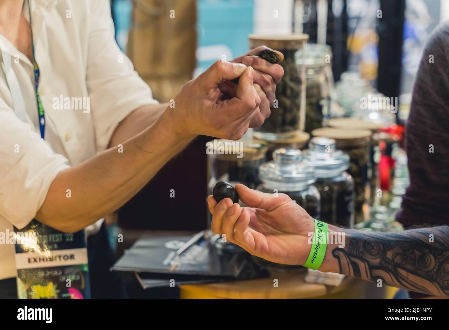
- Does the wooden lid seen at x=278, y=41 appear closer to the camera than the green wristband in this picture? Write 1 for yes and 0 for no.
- 0
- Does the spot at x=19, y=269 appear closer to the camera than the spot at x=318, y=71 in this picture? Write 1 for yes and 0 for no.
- 1
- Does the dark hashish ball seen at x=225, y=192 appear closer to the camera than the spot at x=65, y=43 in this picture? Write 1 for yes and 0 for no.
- 1
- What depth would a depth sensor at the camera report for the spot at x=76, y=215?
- 114.3 centimetres.
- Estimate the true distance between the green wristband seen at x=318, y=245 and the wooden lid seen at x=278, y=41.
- 36.6 centimetres.
